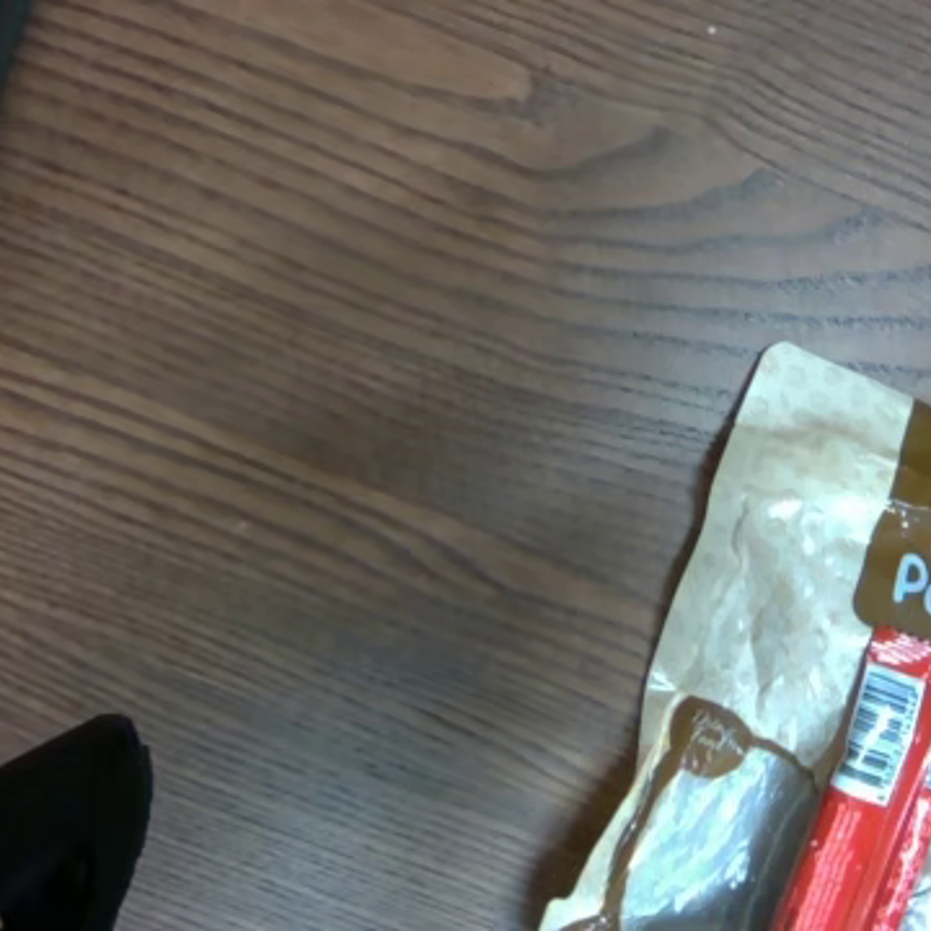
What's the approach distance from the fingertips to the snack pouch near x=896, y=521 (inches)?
4.7 in.
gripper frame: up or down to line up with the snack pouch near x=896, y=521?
Down.
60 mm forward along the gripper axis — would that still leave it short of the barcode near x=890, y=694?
Yes.
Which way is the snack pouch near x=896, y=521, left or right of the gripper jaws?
Right.
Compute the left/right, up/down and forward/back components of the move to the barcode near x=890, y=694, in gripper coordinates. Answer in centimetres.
Right by 7.9 cm, down by 7.1 cm, forward by 9.3 cm.
